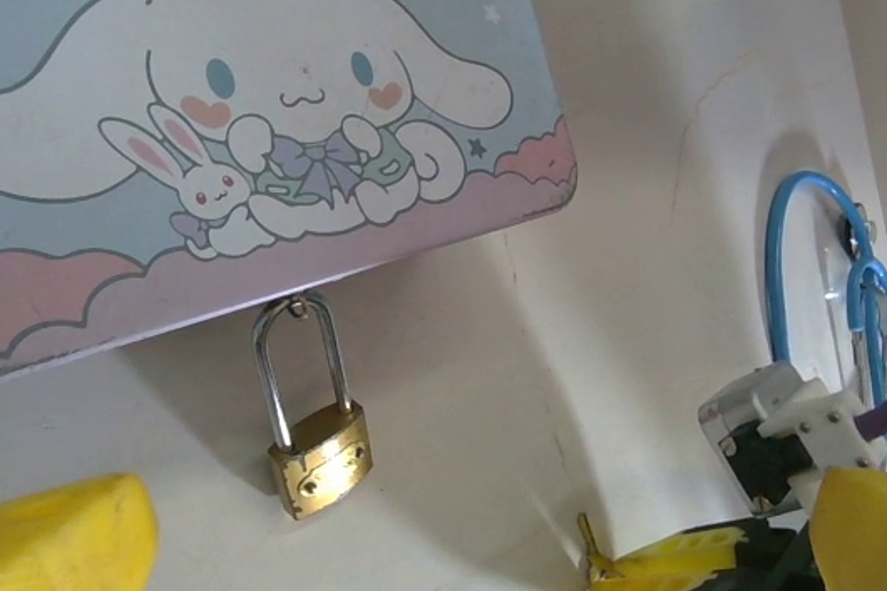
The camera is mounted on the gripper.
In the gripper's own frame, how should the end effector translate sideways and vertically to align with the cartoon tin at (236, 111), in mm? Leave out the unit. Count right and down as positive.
(-50, -41)

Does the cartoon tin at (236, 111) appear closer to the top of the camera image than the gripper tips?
yes

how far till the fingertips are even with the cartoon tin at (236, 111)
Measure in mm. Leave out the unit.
65

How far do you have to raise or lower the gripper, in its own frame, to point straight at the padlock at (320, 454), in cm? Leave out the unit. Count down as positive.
6.1

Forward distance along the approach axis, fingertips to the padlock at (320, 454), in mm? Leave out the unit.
77

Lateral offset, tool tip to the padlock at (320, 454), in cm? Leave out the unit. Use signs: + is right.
-4.6

